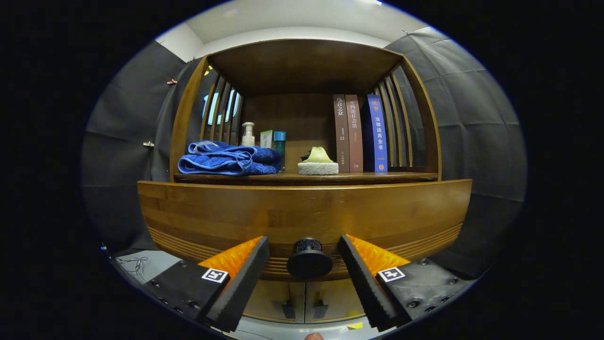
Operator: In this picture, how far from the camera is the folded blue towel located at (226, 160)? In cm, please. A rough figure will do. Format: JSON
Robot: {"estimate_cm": 23}
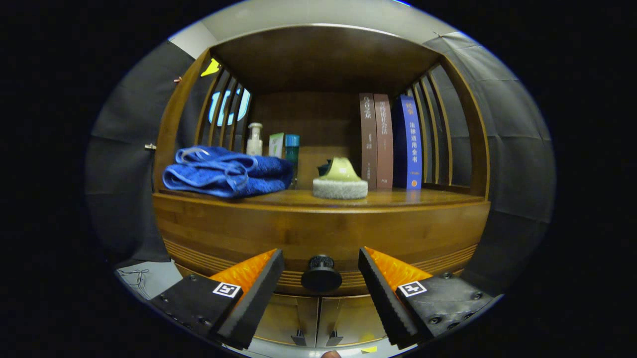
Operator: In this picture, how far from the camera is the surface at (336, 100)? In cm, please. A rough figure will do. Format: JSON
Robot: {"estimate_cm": 50}
